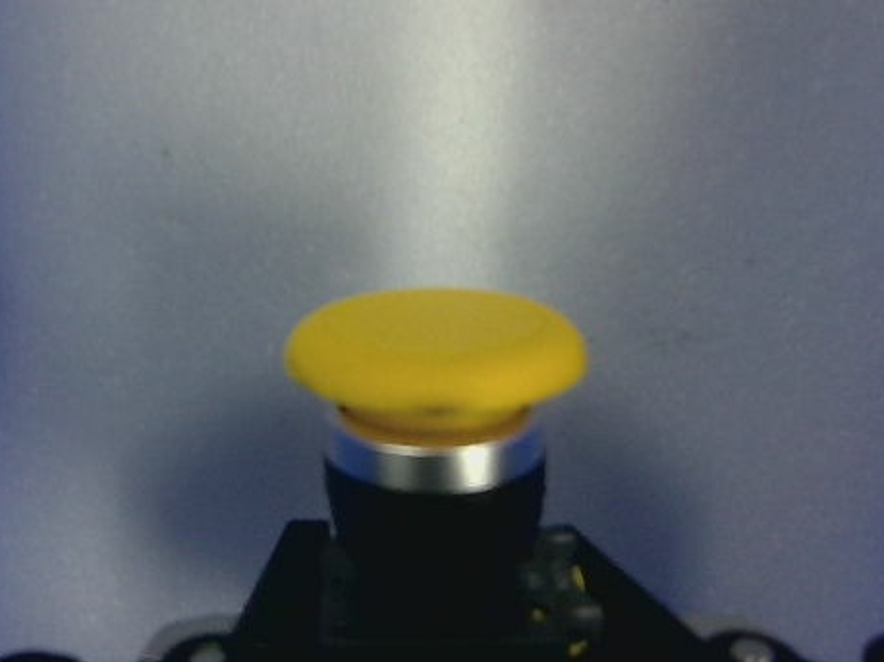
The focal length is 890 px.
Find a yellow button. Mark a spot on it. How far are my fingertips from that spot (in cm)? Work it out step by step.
Where the fingertips would meet: pixel (432, 576), depth ~ 16.0 cm
Yellow button: pixel (419, 361), depth ~ 12.6 cm
Forward = object depth - fingertip depth = 12.6 - 16.0 = -3.4 cm
Right of the fingertips ~ -0.4 cm
Down from the fingertips ~ -4.3 cm
Straight-line distance = sqrt(forward**2 + right**2 + down**2) = sqrt((-3.4)**2 + (-0.4)**2 + (-4.3)**2) = 5.5 cm
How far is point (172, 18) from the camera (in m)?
0.163
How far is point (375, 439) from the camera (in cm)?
12.0
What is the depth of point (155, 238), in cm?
17.0
